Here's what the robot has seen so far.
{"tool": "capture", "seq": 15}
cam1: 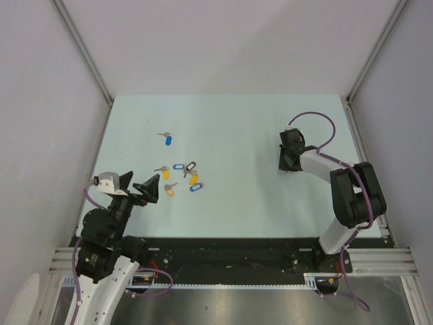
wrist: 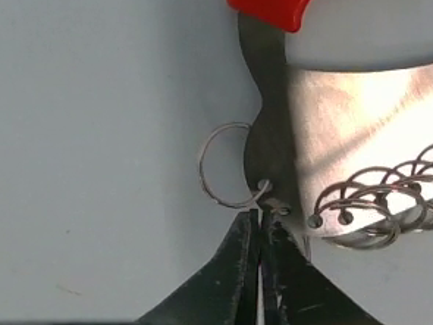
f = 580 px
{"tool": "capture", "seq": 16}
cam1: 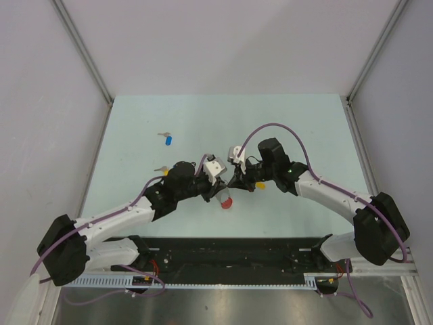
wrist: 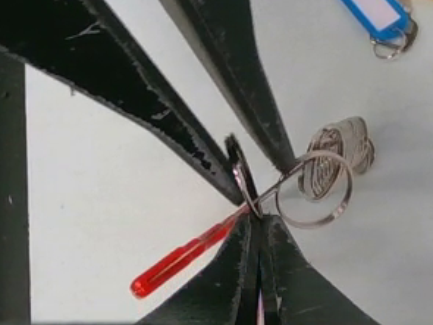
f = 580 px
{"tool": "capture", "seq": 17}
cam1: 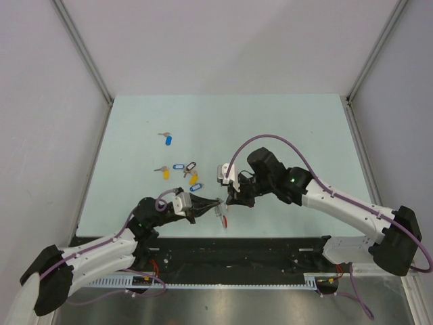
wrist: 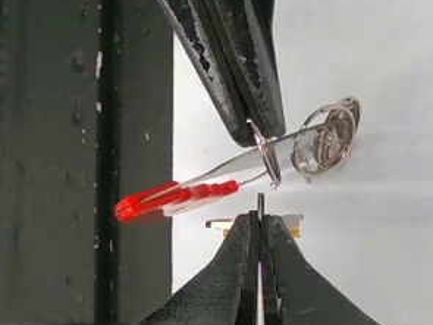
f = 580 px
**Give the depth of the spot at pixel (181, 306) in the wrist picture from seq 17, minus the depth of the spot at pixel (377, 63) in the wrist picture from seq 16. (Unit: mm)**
-206

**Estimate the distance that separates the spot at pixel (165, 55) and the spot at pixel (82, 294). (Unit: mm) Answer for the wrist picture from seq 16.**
133

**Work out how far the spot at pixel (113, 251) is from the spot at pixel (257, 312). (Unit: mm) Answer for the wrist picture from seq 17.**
252

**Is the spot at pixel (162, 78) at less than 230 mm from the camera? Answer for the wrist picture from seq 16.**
yes

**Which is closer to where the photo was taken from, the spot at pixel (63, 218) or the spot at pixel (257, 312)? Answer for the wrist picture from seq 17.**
spot at pixel (257, 312)

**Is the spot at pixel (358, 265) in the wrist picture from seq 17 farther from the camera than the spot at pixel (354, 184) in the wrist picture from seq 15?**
yes

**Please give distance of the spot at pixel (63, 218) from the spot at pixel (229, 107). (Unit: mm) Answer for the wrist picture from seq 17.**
219

